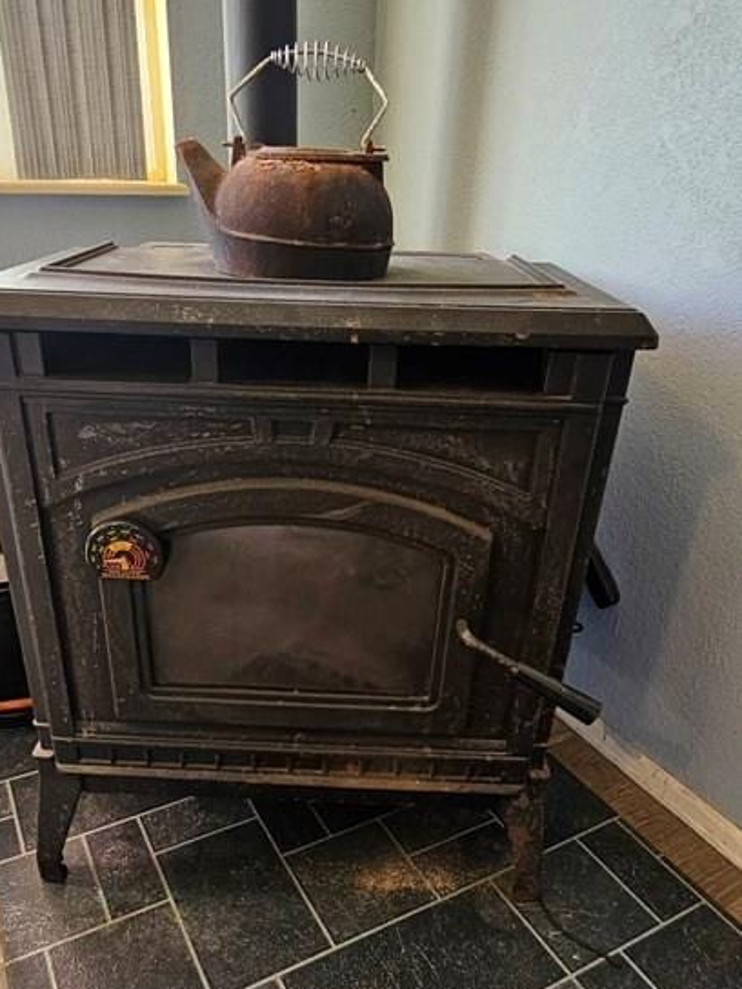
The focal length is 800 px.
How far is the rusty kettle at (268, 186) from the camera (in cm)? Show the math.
Opposite edges: (295, 43), (294, 281)
Actual size ≈ 29.0 cm
Size in pixels = sqrt((295 - 294)^2 + (281 - 43)^2) = 238 px
Depth = focal length * actual size / size in pixels = 800 * 29.0 / 238 = 97.5 cm
